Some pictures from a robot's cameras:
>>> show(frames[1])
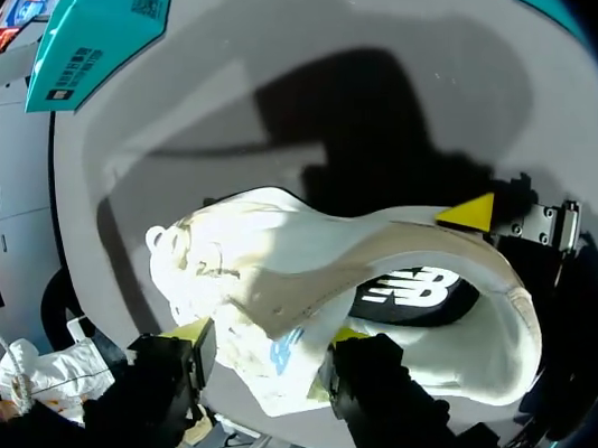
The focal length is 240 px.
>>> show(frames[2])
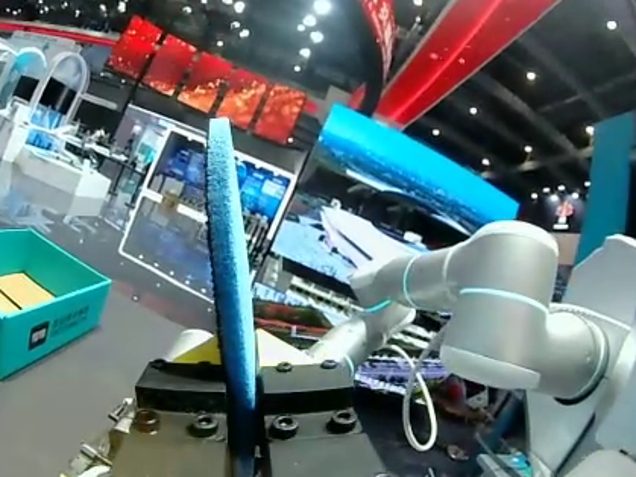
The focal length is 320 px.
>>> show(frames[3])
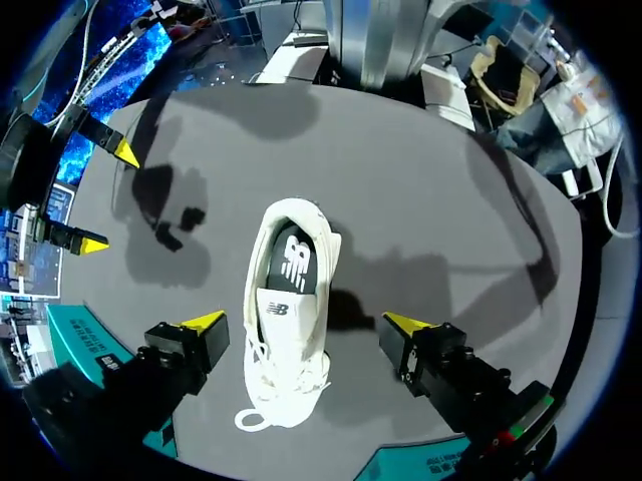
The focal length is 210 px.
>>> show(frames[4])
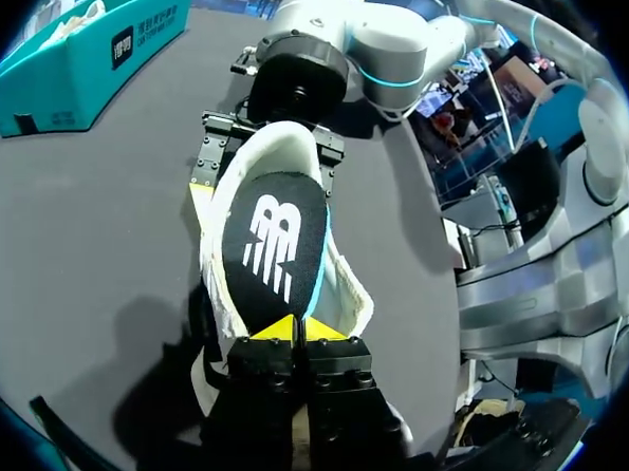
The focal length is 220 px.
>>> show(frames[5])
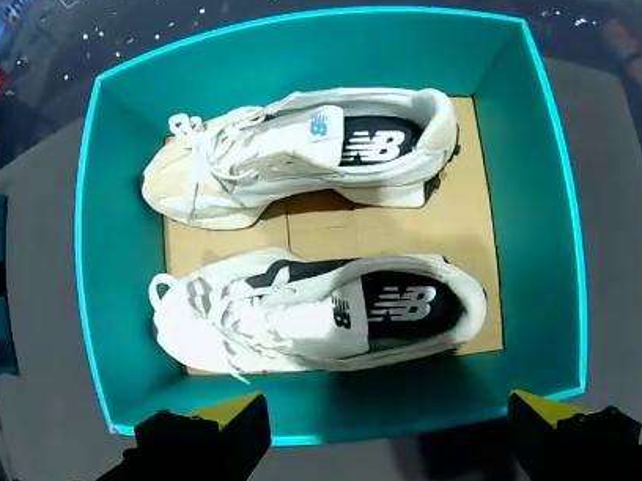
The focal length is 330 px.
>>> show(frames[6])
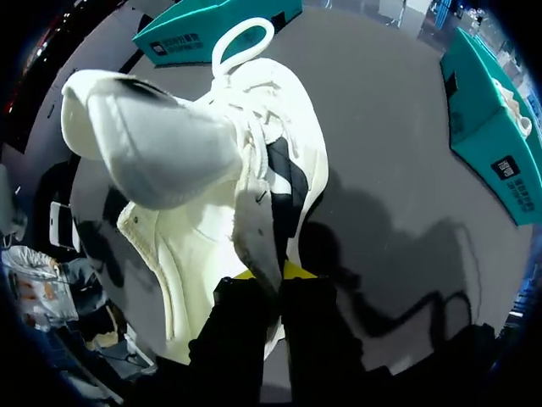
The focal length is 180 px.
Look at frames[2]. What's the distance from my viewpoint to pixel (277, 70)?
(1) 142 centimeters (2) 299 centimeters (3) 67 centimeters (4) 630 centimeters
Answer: (4) 630 centimeters
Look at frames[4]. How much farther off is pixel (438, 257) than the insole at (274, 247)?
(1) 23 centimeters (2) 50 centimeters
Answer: (1) 23 centimeters
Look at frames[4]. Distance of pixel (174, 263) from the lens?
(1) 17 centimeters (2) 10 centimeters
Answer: (1) 17 centimeters
